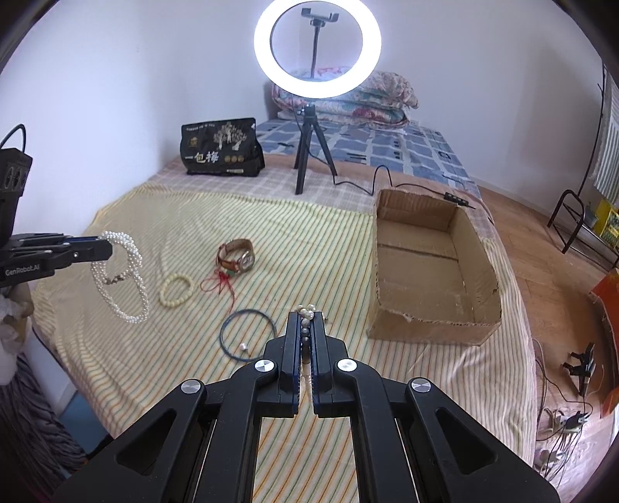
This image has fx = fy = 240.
Operator: what's the real distance point (475, 170) to point (139, 233)
Robot: 194.3 cm
Operator: distance camera point (390, 391)
Robot: 6.7 cm
Operator: Estimate the camera's range to point (139, 233).
Robot: 40.5 cm
Operator: I wonder if point (277, 395) is further away from the camera than point (199, 242).
Robot: no
